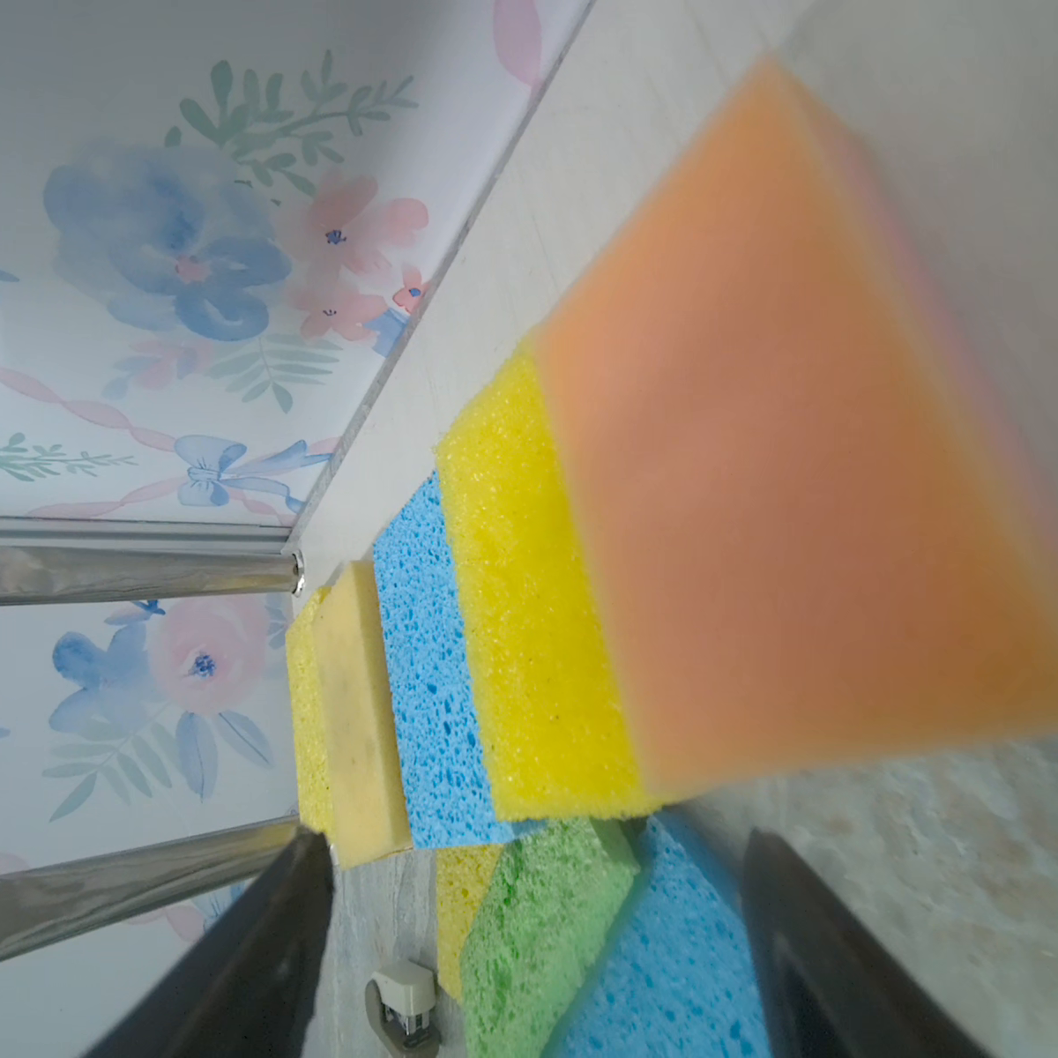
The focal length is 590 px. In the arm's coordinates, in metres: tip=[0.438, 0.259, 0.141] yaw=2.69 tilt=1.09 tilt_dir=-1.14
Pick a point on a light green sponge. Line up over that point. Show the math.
Light green sponge: at (565, 872)
Going straight down, the gripper lands at: (528, 868)
Gap right in the picture ~ -0.099 m (as if seen from straight overhead; perspective puts the point's pixel right of the landing spot)
Gap up in the picture ~ -0.050 m
Picture right, in the arm's axes = (cos(yaw), sin(yaw)) = (cos(2.69), sin(2.69)) = (-0.900, 0.436)
Picture up, in the arm's axes = (-sin(yaw), cos(yaw)) = (-0.436, -0.900)
Move = gap right * picture right + gap up * picture up = -0.099 * (-0.900, 0.436) + (-0.050) * (-0.436, -0.900) = (0.111, 0.002) m
New position = tip + move = (0.438, 0.259) + (0.111, 0.002) = (0.549, 0.261) m
Distance to move = sqrt(0.111**2 + 0.002**2) = 0.111 m
Lined up before the move (within 0.02 m)? 0.111 >= 0.02, so no
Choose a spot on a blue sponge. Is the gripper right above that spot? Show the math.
Blue sponge: at (448, 791)
Going straight down, the gripper lands at: (528, 868)
Gap right in the picture ~ -0.110 m
Gap up in the picture ~ -0.019 m (as if seen from straight overhead; perspective puts the point's pixel above the landing spot)
Picture right, in the arm's axes = (cos(yaw), sin(yaw)) = (cos(2.69), sin(2.69)) = (-0.900, 0.436)
Picture up, in the arm's axes = (-sin(yaw), cos(yaw)) = (-0.436, -0.900)
Move = gap right * picture right + gap up * picture up = -0.110 * (-0.900, 0.436) + (-0.019) * (-0.436, -0.900) = (0.107, -0.031) m
New position = tip + move = (0.438, 0.259) + (0.107, -0.031) = (0.545, 0.228) m
Distance to move = sqrt(0.107**2 + (-0.031)**2) = 0.111 m
Lined up (within 0.02 m)? 0.111 >= 0.02, so no
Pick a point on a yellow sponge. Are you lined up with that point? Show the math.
Yellow sponge: at (365, 780)
Going straight down, the gripper lands at: (528, 868)
Gap right in the picture ~ -0.169 m
Gap up in the picture ~ -0.027 m (as if seen from straight overhead; perspective puts the point's pixel above the landing spot)
Picture right, in the arm's axes = (cos(yaw), sin(yaw)) = (cos(2.69), sin(2.69)) = (-0.900, 0.436)
Picture up, in the arm's axes = (-sin(yaw), cos(yaw)) = (-0.436, -0.900)
Move = gap right * picture right + gap up * picture up = -0.169 * (-0.900, 0.436) + (-0.027) * (-0.436, -0.900) = (0.164, -0.049) m
New position = tip + move = (0.438, 0.259) + (0.164, -0.049) = (0.602, 0.210) m
Distance to move = sqrt(0.164**2 + (-0.049)**2) = 0.171 m
Lined up (within 0.02 m)? 0.171 >= 0.02, so no
